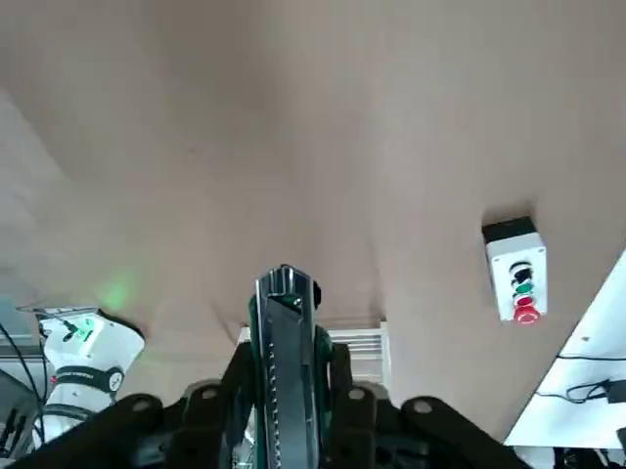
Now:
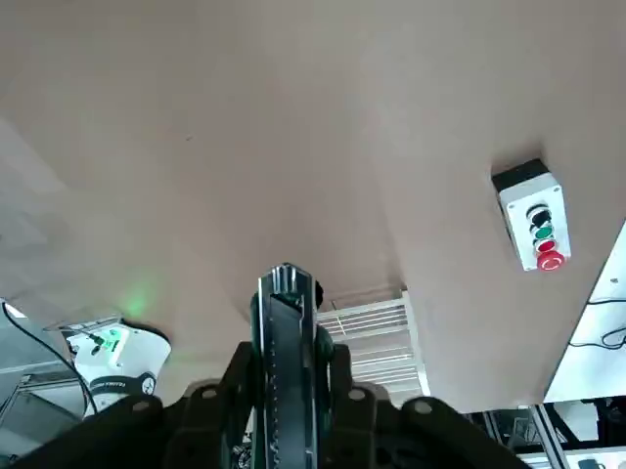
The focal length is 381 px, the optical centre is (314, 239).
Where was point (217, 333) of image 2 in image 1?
[193, 336]
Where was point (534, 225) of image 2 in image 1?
[516, 280]
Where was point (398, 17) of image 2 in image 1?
[413, 68]
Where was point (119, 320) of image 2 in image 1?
[96, 311]
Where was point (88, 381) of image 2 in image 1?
[55, 368]
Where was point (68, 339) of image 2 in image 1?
[41, 322]
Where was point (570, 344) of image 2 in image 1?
[536, 393]
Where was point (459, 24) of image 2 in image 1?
[469, 84]
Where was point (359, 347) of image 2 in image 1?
hidden
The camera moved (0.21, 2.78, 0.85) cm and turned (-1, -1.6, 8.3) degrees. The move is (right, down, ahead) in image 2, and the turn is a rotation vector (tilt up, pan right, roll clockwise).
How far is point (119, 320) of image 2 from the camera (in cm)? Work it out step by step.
Match in image 1: (96, 311)
Lens distortion: small
With the camera's turn undone = (96, 311) rotated by (1, 1.6, -8.3) degrees = (123, 332)
Disparity in y = 332 - 320 = 12 px
Pixels from centre = 332 - 239 = 93 px
Depth = (focal length * move down - pixels from centre * move ahead) / disparity = (381 * 2.78 - 93 * 0.85) / 12 = (1059.18 - 79.05) / 12 = 980.13 / 12 = 81.7 cm
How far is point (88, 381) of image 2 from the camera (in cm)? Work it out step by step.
Match in image 1: (55, 368)
Lens distortion: small
With the camera's turn undone = (55, 368) rotated by (1, 1.6, -8.3) degrees = (92, 393)
Disparity in y = 393 - 381 = 12 px
Pixels from centre = 393 - 239 = 154 px
Depth = (focal length * move down - pixels from centre * move ahead) / disparity = (381 * 2.78 - 154 * 0.85) / 12 = (1059.18 - 130.9) / 12 = 928.28 / 12 = 77.4 cm
